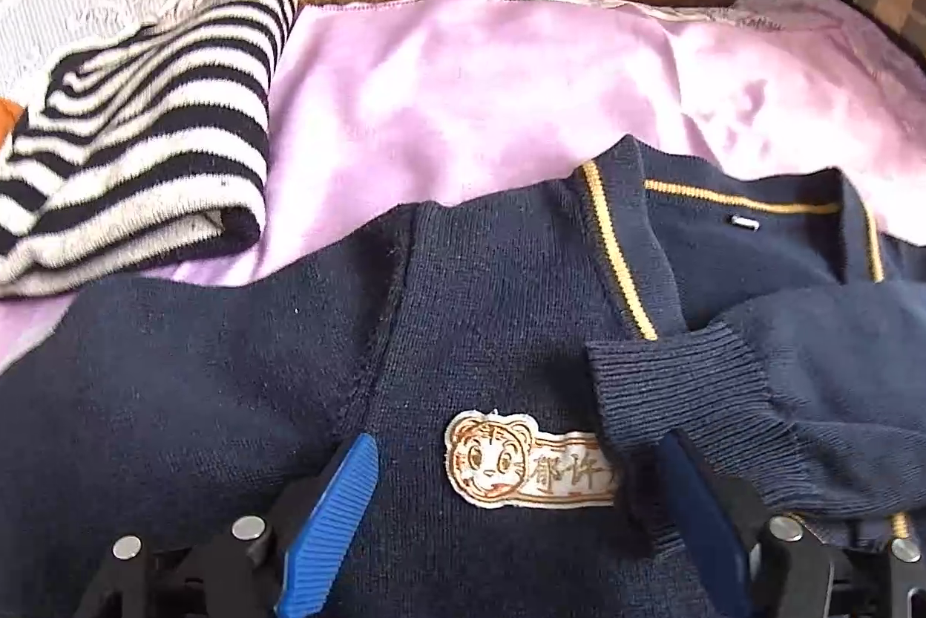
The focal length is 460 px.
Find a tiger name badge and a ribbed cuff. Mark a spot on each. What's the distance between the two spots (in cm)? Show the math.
Tiger name badge: pixel (520, 465), depth: about 11.2 cm
Ribbed cuff: pixel (668, 382), depth: about 12.4 cm
Offset in the image plane: about 4.6 cm
Depth offset = 12.4 - 11.2 = 1.2 cm
Straight-line distance = sqrt(offset in the image plane^2 + depth offset^2) = sqrt(4.6^2 + 1.2^2) = 4.8 cm
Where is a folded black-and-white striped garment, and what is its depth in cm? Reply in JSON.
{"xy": [142, 145], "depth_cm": 13.6}
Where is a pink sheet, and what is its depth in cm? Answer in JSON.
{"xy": [484, 85], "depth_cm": 22.3}
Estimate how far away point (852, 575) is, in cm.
5.8
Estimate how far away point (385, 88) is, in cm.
21.7
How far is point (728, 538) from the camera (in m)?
0.071
